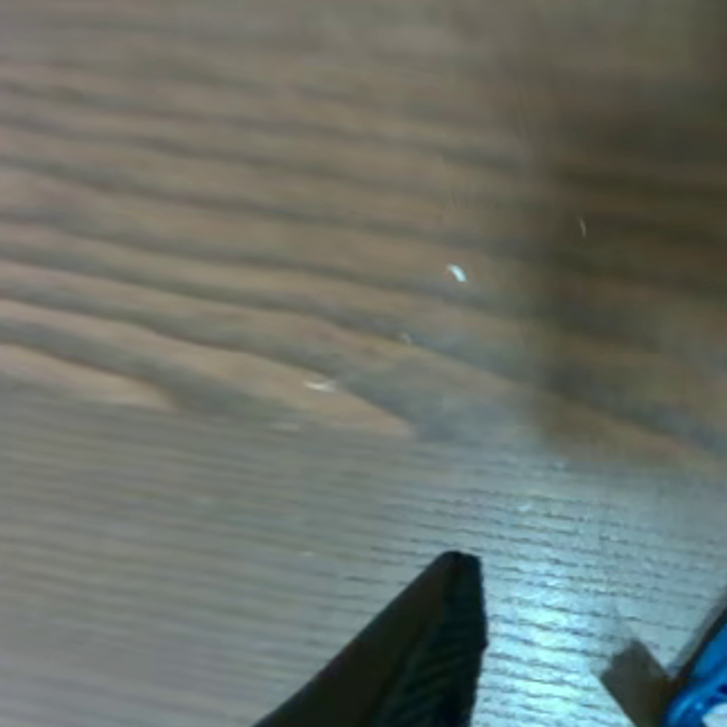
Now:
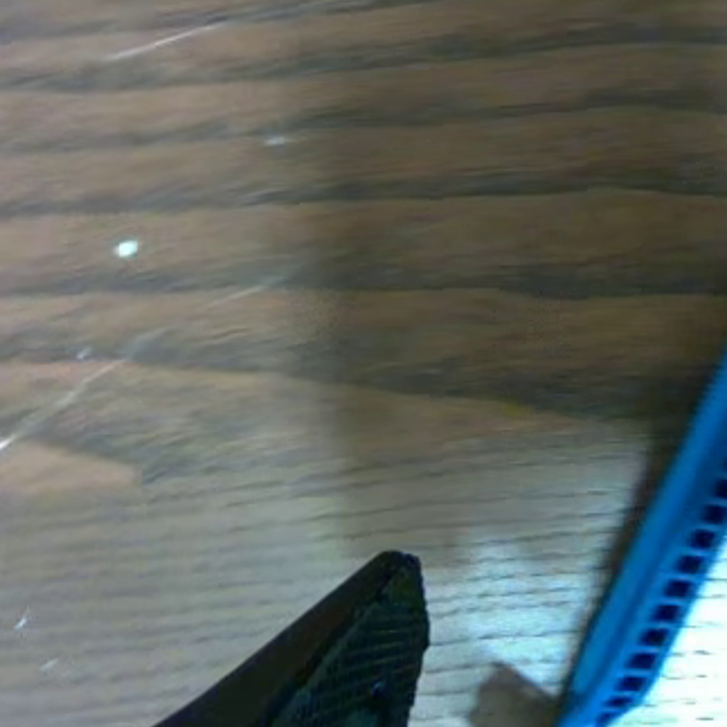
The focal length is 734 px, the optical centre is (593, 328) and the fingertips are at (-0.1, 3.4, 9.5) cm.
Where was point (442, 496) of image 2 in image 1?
[629, 504]
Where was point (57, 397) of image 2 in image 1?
[377, 363]
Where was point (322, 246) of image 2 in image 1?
[593, 306]
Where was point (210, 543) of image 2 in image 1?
[450, 496]
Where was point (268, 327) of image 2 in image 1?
[539, 352]
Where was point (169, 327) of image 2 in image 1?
[471, 335]
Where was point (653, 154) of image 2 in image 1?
out of view
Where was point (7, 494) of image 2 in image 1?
[318, 423]
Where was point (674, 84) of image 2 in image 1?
out of view
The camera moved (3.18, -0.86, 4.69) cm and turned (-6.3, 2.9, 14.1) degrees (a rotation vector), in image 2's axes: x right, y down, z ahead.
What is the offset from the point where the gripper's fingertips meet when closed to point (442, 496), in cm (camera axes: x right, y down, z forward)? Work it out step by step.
In image 1: (629, 504)
Lens distortion: small
With the camera's turn undone = (629, 504) rotated by (6.3, -2.9, -14.1) degrees = (623, 412)
Parallax in x = 623 − 442 = 181 px
Pixels from centre = 623 − 593 = 30 px
Depth = (focal length × move right − pixels from centre × move ahead) ÷ parallax = (734 × 3.18 − 30 × 4.69) ÷ 181 = (2334.12 − 140.7) ÷ 181 = 2193.42 ÷ 181 = 12.1 cm
Right of the camera = (x − centre x) × depth ÷ focal length = (442 − 593) × 12.1 ÷ 734 = -2.5 cm
Down from the camera = (y − centre y) × depth ÷ focal length = (496 − 328) × 12.1 ÷ 734 = 2.8 cm
Offset = (right, down, depth) − fingertips = (-2.5, 2.8, 12.1) − (-0.1, 3.4, 9.5) = (-2.4, -0.6, 2.6) cm
If I closed now, would that point be between the fingertips? no
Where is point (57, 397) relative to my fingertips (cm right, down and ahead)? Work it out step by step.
In image 1: (377, 363)
Lens distortion: small
With the camera's turn undone = (377, 363) rotated by (6.3, -2.9, -14.1) degrees = (342, 340)
Parallax in x = 342 − 57 = 285 px
Pixels from centre = 342 − 593 = -251 px
Depth = (focal length × move right − pixels from centre × move ahead) ÷ parallax = (734 × 3.18 − (-251) × 4.69) ÷ 285 = (2334.12 − (-1177.19)) ÷ 285 = 3511.31 ÷ 285 = 12.3 cm
Right of the camera = (x − centre x) × depth ÷ focal length = (57 − 593) × 12.3 ÷ 734 = -9.0 cm
Down from the camera = (y − centre y) × depth ÷ focal length = (397 − 328) × 12.3 ÷ 734 = 1.2 cm
Offset = (right, down, depth) − fingertips = (-9.0, 1.2, 12.3) − (-0.1, 3.4, 9.5) = (-8.9, -2.2, 2.8) cm
If I closed now, would that point be between the fingertips? no
